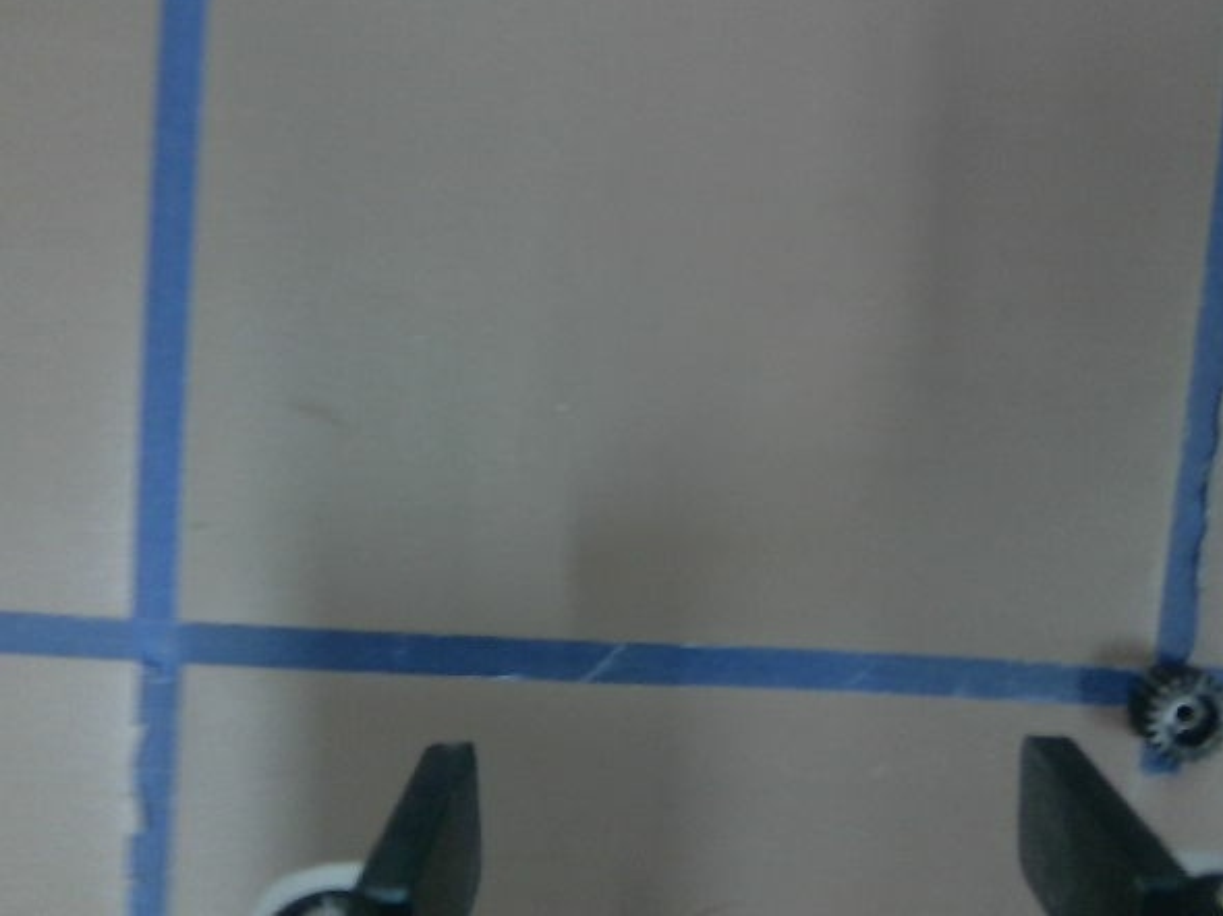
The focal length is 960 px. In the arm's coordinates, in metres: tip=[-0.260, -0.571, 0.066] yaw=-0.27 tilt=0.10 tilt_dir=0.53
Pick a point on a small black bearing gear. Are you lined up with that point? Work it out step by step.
Small black bearing gear: pixel (1182, 709)
Going straight down, the gripper lands at: (703, 651)
Offset right in the image ≈ 0.118 m
Offset up in the image ≈ -0.018 m
Image right, in the arm's axes = (cos(yaw), sin(yaw)) = (cos(-0.27), sin(-0.27)) = (0.964, -0.267)
Image up, in the arm's axes = (-sin(yaw), cos(yaw)) = (0.267, 0.964)
Move = offset right × image right + offset up × image up = 0.118 × (0.964, -0.267) + (-0.018) × (0.267, 0.964) = (0.109, -0.049) m
Goal = tip + move = (-0.260, -0.571) + (0.109, -0.049) = (-0.151, -0.620) m
Distance to move = √(0.109² + (-0.049)²) = 0.120 m
Lined up (within 0.02 m)? 0.120 ≥ 0.02, so no
